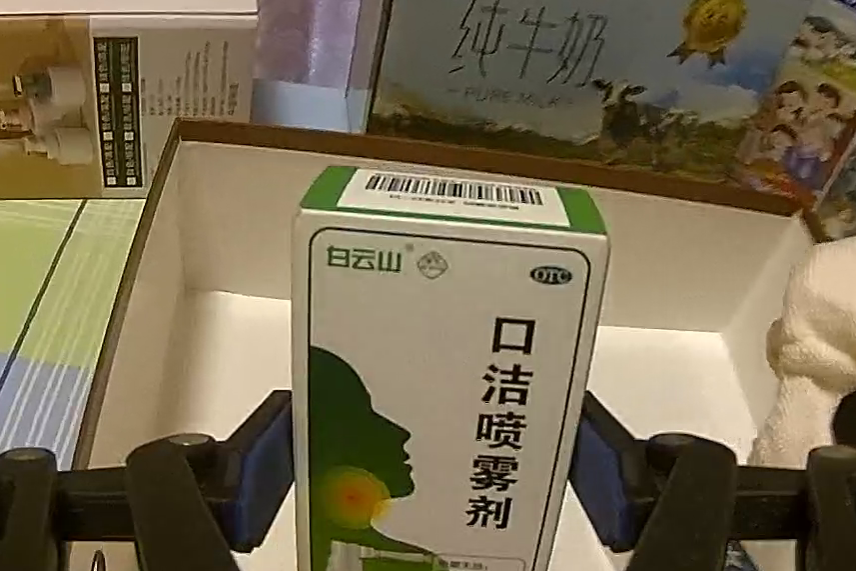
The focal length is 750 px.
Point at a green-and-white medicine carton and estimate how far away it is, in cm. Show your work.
Position in the image: (444, 300)
Edge pixels: (293, 382), (582, 398)
Apparent size = √((582 − 293)² + (398 − 382)²) = 289 px
True size ≈ 5.2 cm
Depth = focal length × true size ÷ apparent size = 750 × 5.2 ÷ 289 = 13.5 cm
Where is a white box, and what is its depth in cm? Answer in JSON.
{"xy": [84, 34], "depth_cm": 36.0}
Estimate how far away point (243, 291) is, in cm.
40.9
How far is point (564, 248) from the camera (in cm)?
12.5
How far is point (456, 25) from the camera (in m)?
0.412
